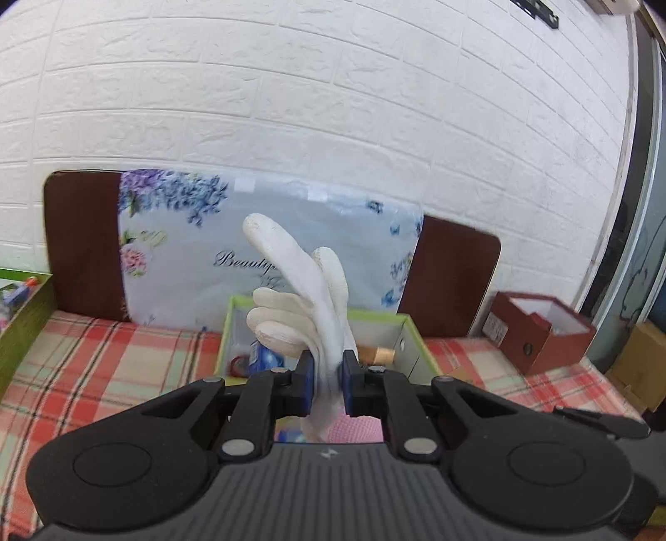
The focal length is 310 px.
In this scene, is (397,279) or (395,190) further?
(397,279)

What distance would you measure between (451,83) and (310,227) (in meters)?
0.344

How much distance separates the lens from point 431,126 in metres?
0.442

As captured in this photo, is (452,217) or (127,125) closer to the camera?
(127,125)

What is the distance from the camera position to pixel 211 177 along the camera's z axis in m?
0.393

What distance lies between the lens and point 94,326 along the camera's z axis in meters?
0.404

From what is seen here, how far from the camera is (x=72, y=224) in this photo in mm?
358

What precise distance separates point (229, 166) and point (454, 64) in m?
0.407

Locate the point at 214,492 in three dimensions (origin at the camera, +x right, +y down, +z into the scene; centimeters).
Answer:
(-2.2, 4.0, 4.6)

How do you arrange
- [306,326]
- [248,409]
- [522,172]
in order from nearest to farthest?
[248,409] → [306,326] → [522,172]

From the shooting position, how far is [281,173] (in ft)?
1.410

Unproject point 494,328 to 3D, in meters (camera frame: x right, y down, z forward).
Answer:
(0.373, 0.106, 0.621)

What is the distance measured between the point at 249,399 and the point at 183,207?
0.387 meters

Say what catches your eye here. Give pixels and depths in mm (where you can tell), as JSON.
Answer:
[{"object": "red-brown box", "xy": [541, 336], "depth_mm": 492}, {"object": "green box", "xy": [411, 329], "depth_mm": 458}, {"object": "white work glove", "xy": [299, 291]}]

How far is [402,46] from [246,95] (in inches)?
9.96

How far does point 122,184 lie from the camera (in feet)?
1.175

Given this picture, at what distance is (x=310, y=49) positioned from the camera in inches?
13.84

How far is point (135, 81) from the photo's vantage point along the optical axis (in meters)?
0.310
